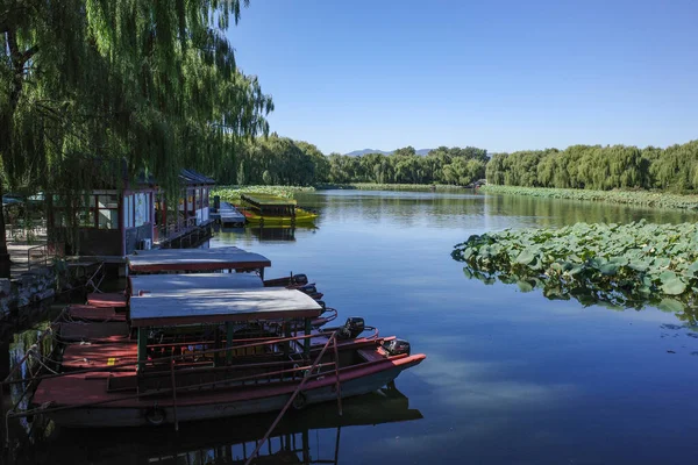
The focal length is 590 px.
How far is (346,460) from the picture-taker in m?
7.46

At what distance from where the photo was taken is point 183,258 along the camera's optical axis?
493 inches

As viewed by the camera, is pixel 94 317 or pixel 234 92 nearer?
pixel 94 317

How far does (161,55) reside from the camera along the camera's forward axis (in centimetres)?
1217

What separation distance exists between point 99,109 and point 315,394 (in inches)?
235

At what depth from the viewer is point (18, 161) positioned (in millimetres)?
10117

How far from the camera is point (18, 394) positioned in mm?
8648

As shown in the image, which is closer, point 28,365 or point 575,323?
point 28,365

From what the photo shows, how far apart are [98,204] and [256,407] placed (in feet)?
35.2

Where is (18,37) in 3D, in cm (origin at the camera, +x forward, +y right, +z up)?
(1002, -559, 329)

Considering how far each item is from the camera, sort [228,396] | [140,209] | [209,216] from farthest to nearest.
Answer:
[209,216], [140,209], [228,396]

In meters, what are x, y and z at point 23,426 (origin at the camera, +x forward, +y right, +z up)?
(7.88, -4.32, -2.57)

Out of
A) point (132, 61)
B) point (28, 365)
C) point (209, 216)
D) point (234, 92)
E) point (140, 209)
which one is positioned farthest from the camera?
point (209, 216)

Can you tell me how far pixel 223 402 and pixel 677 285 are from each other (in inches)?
550

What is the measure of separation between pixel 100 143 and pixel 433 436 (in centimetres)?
720

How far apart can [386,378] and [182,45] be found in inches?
361

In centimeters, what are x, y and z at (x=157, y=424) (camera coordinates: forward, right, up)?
(765, -247, -248)

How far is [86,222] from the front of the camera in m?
16.5

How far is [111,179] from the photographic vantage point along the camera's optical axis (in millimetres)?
11508

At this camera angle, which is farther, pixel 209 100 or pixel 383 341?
pixel 209 100

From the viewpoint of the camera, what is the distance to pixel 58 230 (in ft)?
35.9

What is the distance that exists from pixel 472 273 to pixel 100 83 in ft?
47.9

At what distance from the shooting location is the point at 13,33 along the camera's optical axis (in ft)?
32.2
